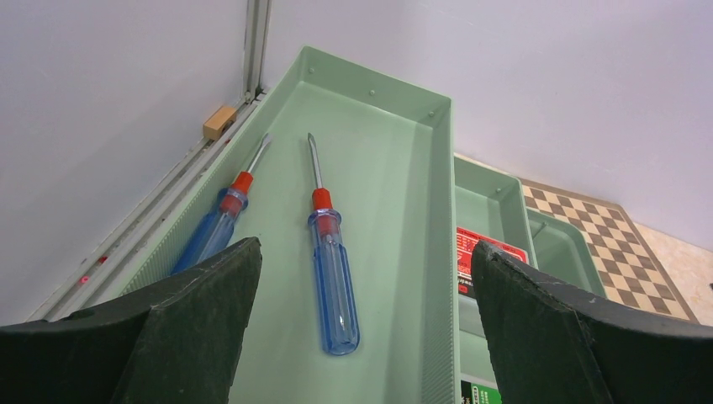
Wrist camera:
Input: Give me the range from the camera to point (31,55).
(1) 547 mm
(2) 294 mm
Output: (2) 294 mm
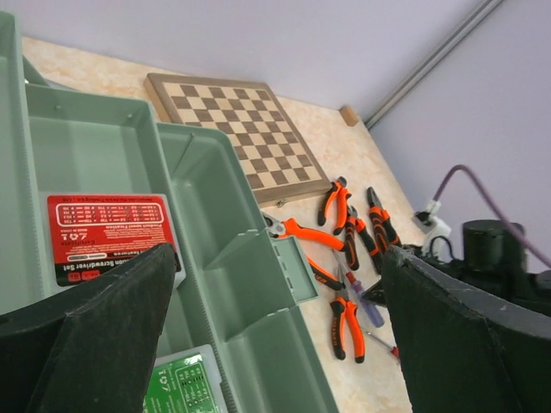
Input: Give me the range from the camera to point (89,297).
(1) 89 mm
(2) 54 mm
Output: (1) 89 mm
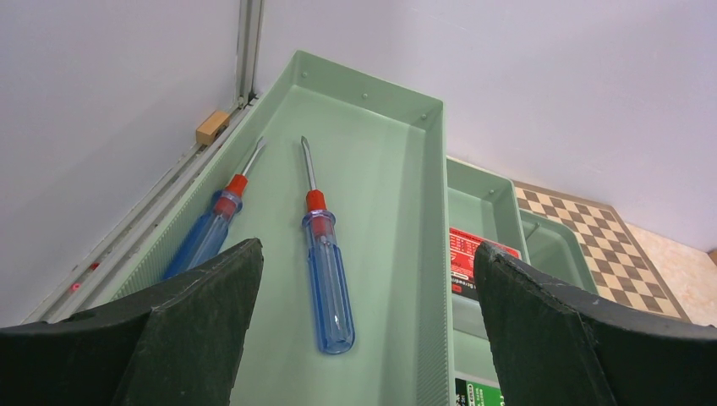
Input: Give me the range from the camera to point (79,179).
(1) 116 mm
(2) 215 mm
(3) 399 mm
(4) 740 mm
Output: (3) 399 mm
